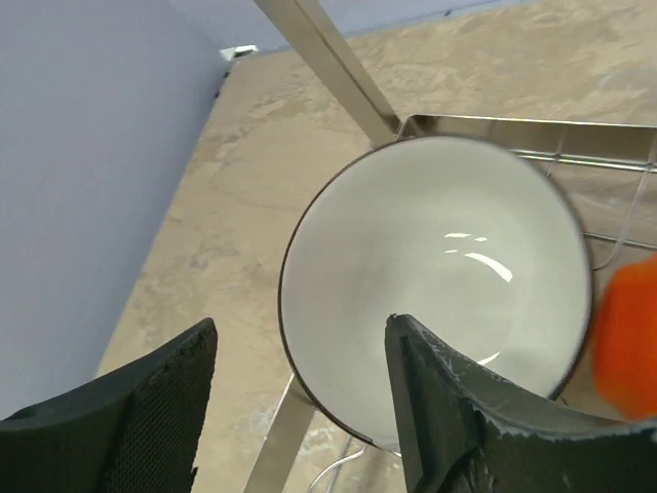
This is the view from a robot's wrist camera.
The camera's distance to point (8, 408) comes out to 39 cm.
The scene depth at point (315, 24) is 17 cm.
Seen from the camera, point (130, 162) lies at a depth of 47 cm.
The camera is separated from point (80, 183) by 43 cm.
Point (460, 174) appears at a camera distance of 18 cm.
From the viewpoint of this photo, point (352, 319) is 19 cm away.
The depth of point (193, 75) is 52 cm.
The actual distance between point (8, 408) and point (130, 162) is close to 26 cm.
